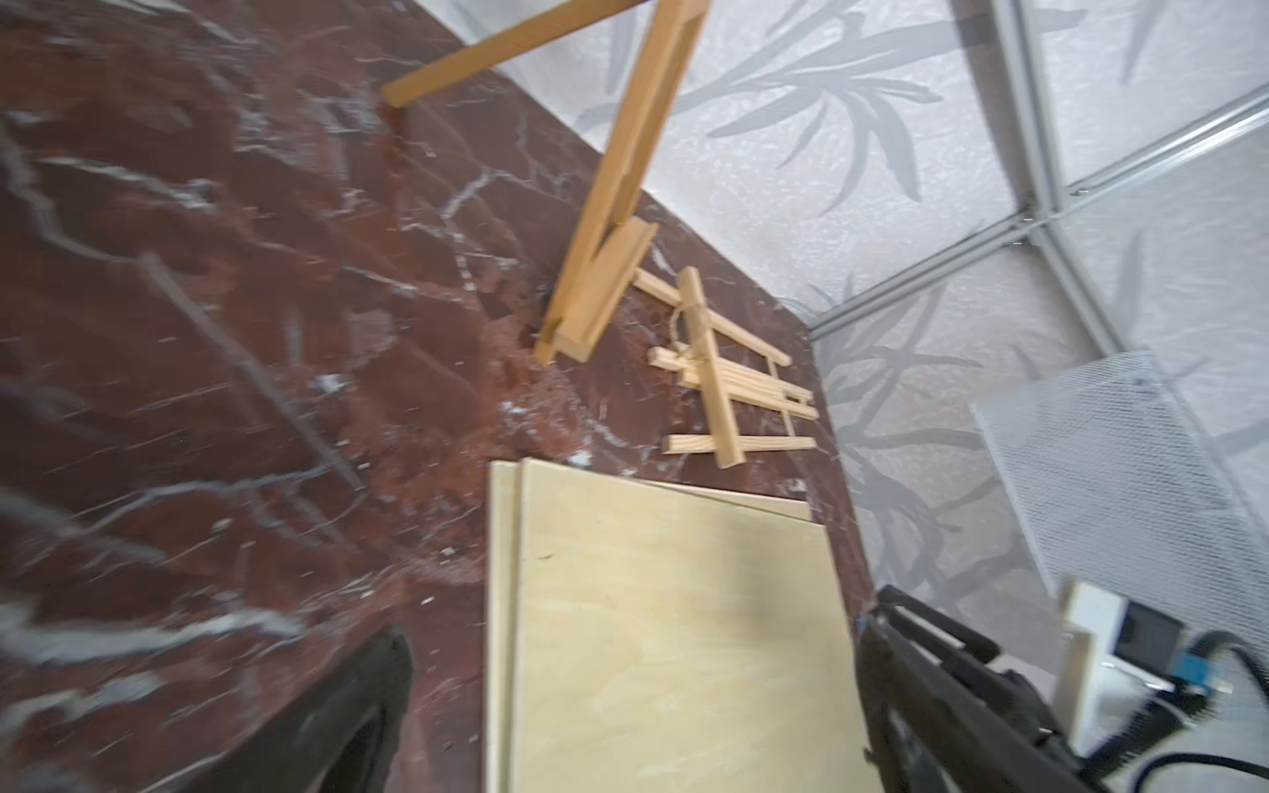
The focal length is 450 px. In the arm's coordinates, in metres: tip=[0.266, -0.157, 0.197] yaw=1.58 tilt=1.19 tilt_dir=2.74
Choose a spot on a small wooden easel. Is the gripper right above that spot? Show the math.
Small wooden easel: pixel (654, 78)
Going straight down, the gripper lands at: (354, 670)
Offset right in the picture ~ 0.021 m
Offset up in the picture ~ 0.259 m
Picture right, in the arm's axes = (cos(yaw), sin(yaw)) = (cos(1.58), sin(1.58)) = (-0.009, 1.000)
Picture up, in the arm's axes = (-sin(yaw), cos(yaw)) = (-1.000, -0.009)
Move = offset right * picture right + offset up * picture up = 0.021 * (-0.009, 1.000) + 0.259 * (-1.000, -0.009) = (-0.259, 0.019) m
Target = tip + move = (0.266, -0.157) + (-0.259, 0.019) = (0.007, -0.138) m
Distance to move = sqrt((-0.259)**2 + 0.019**2) = 0.260 m
Lined up (within 0.02 m)? 0.260 >= 0.02, so no
